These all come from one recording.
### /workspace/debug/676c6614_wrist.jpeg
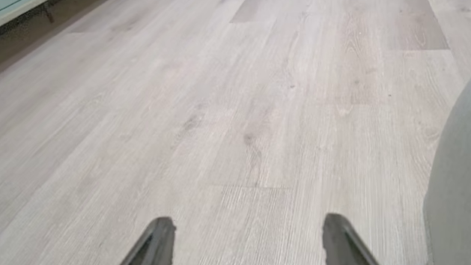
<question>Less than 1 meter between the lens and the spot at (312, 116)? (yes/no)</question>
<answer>yes</answer>
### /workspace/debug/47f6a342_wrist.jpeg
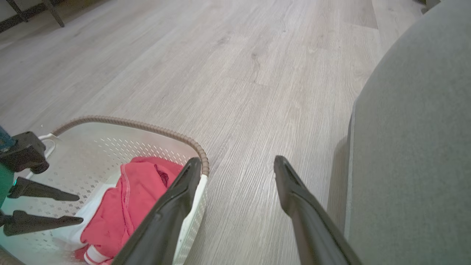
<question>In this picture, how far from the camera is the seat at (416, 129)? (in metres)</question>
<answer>0.176</answer>
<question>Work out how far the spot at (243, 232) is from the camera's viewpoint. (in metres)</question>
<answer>0.349</answer>
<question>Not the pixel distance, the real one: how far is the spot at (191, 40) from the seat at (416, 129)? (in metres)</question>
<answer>0.808</answer>
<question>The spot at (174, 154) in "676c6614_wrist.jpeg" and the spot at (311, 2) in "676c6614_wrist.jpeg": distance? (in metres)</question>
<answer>1.003</answer>
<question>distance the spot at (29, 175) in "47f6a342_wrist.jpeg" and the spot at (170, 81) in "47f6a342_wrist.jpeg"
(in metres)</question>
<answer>0.438</answer>
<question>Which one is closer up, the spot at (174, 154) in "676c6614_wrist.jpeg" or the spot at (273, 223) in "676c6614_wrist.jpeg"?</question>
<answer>spot at (273, 223) in "676c6614_wrist.jpeg"</answer>
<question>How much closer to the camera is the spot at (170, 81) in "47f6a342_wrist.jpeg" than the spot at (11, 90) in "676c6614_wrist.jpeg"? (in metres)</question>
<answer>0.633</answer>
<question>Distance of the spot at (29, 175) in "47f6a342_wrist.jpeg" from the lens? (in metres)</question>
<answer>0.269</answer>
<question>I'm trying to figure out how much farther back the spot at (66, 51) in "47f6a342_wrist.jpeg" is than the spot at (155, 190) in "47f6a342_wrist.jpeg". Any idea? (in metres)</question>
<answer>0.431</answer>
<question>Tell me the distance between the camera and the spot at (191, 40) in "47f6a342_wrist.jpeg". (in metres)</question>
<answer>0.782</answer>
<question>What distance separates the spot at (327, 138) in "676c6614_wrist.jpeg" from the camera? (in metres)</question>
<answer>0.791</answer>
